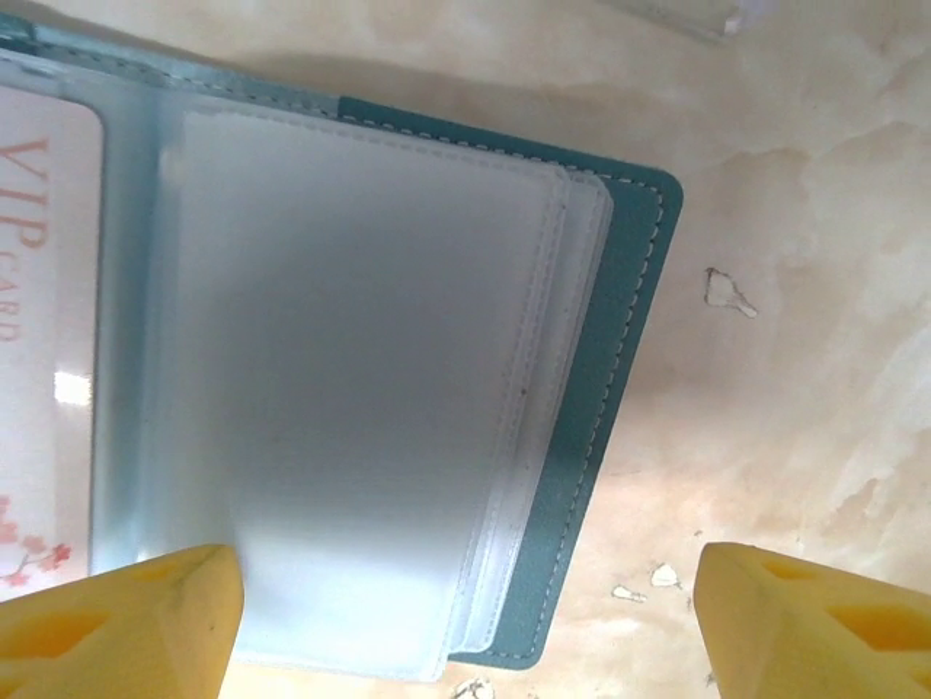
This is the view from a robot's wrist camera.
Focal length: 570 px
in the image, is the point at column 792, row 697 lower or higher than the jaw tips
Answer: The point at column 792, row 697 is lower in the image.
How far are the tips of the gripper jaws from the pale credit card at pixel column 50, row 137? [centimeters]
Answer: The gap is 8.9 cm.
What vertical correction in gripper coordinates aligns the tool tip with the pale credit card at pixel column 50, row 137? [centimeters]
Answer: Shift 6.5 cm up.
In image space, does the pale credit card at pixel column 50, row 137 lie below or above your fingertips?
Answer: In the 2D image, the pale credit card at pixel column 50, row 137 is above the fingertips.
